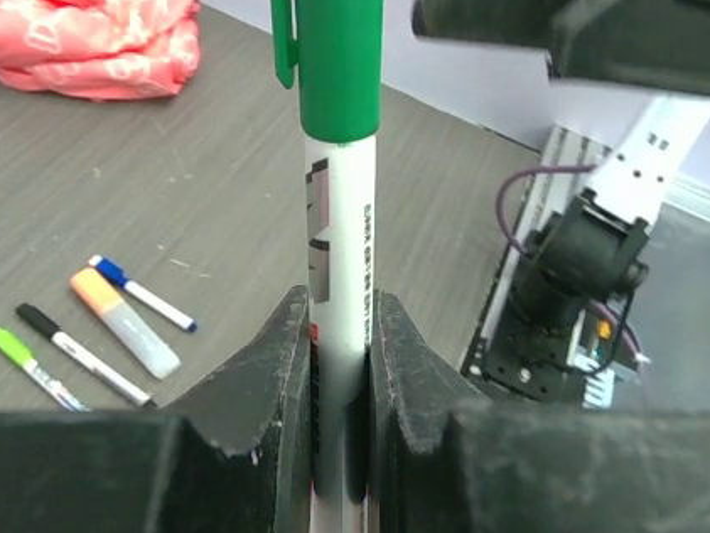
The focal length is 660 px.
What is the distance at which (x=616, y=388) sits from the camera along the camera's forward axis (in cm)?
61.5

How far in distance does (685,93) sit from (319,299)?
0.392ft

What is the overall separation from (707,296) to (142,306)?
0.582 metres

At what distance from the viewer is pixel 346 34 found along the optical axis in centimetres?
7.4

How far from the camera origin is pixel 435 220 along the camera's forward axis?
27.58 inches

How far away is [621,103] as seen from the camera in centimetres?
79.3

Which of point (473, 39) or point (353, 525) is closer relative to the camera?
point (353, 525)

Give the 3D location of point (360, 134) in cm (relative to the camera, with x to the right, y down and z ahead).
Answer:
(0.1, -1.7, 8.4)

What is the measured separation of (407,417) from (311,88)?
41mm

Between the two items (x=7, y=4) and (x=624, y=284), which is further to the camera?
(x=7, y=4)

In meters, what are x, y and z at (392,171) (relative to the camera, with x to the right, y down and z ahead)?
(0.041, -0.106, 0.733)

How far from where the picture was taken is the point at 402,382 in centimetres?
9.2

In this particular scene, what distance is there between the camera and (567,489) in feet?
0.109

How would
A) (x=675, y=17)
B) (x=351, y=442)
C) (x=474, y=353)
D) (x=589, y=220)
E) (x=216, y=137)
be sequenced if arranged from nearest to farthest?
(x=351, y=442) < (x=675, y=17) < (x=589, y=220) < (x=474, y=353) < (x=216, y=137)

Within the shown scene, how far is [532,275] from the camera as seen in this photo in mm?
599

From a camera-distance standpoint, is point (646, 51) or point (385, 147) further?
point (385, 147)

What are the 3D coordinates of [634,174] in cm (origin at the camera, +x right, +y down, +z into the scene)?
(22.2, -7.3, 52.3)

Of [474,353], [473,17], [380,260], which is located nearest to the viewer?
[473,17]

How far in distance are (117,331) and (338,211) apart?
18.86 inches

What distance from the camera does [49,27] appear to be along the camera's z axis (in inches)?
24.91

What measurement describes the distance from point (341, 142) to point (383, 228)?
1.952ft

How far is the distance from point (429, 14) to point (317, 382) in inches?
4.58

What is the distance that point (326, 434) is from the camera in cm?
11.7
